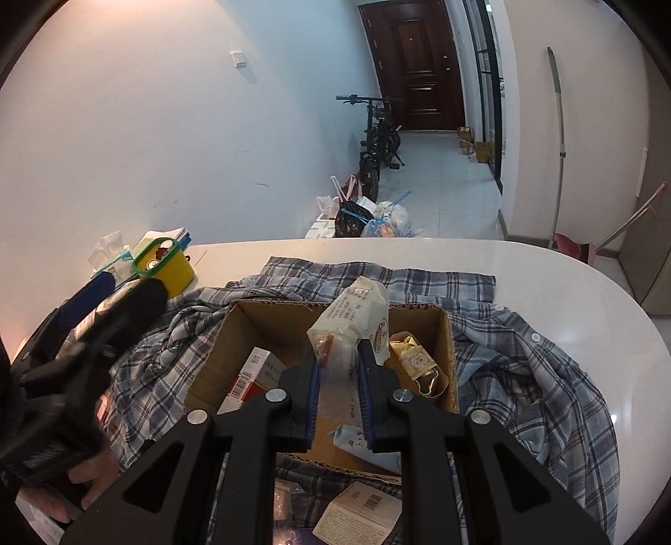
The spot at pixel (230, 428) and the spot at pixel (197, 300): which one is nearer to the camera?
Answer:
spot at pixel (230, 428)
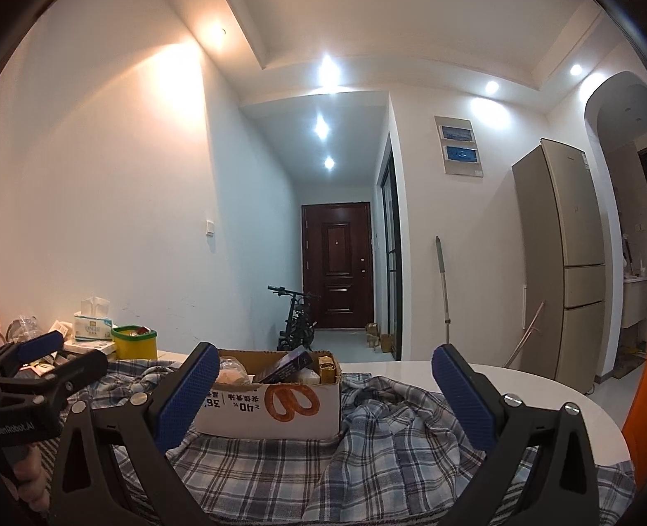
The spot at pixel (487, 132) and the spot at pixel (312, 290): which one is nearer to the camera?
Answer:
spot at pixel (487, 132)
